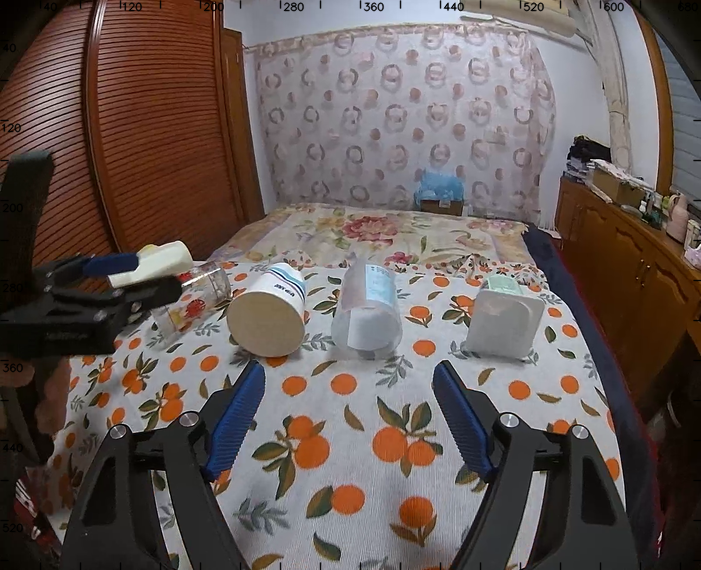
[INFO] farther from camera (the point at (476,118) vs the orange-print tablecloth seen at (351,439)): the point at (476,118)
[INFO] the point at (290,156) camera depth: 200.4 cm
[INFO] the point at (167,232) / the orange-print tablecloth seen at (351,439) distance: 108.1 cm
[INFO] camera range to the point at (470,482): 13.2 cm
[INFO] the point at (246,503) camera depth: 13.0 cm
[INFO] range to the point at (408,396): 19.9 cm
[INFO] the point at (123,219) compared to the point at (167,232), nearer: the point at (123,219)
